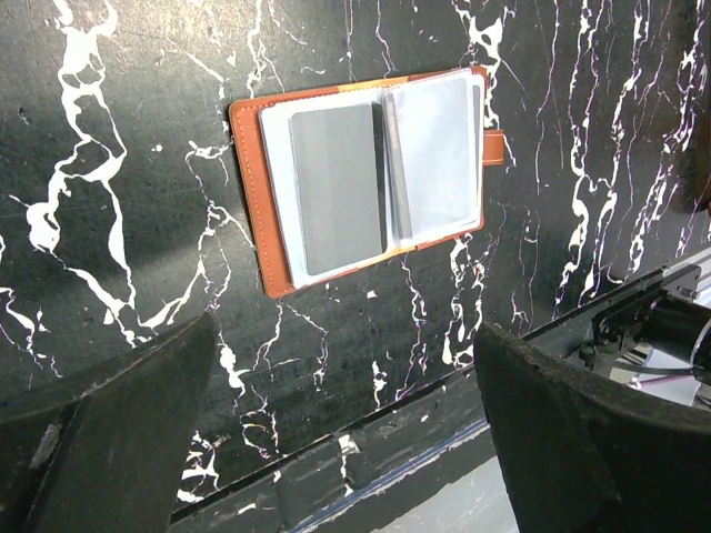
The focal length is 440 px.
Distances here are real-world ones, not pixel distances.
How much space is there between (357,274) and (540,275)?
18.7 cm

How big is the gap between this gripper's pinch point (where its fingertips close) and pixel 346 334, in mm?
135

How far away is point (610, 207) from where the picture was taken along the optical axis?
0.391 m

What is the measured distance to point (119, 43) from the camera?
0.173 metres

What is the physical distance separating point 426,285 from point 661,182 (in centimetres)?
29.7

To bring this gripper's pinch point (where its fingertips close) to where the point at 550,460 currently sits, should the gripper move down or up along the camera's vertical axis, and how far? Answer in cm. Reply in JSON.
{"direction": "down", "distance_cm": 2.1}

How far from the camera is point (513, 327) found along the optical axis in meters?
0.375

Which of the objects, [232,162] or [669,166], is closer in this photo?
[232,162]

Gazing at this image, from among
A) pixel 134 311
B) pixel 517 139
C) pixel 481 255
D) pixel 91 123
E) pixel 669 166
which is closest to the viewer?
pixel 91 123

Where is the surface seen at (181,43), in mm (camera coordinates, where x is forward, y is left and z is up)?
(183, 71, 96)

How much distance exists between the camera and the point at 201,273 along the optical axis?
22.1cm

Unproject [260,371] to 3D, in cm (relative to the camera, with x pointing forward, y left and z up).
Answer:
(25.8, 5.2, -6.0)

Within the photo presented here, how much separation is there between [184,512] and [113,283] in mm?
157

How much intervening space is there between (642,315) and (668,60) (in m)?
0.257

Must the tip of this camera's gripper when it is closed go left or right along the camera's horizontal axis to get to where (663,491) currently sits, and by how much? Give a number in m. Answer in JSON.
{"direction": "right", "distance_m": 0.046}

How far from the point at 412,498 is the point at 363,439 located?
0.102 metres

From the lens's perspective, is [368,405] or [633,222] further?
[633,222]

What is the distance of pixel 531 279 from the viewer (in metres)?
0.366

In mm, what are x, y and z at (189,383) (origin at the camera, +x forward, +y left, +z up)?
(126, 46, -33)

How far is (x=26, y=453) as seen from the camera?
0.063 m

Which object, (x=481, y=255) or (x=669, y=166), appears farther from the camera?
(x=669, y=166)

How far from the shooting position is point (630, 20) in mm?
323

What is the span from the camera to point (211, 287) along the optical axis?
0.226 meters

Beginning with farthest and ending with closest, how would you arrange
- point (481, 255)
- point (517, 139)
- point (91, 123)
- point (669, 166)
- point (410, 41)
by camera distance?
point (669, 166)
point (481, 255)
point (517, 139)
point (410, 41)
point (91, 123)

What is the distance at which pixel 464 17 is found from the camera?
9.83 inches

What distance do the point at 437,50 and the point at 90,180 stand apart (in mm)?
194

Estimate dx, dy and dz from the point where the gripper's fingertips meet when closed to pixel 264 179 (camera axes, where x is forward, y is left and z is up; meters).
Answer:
(0.065, 0.039, 0.063)
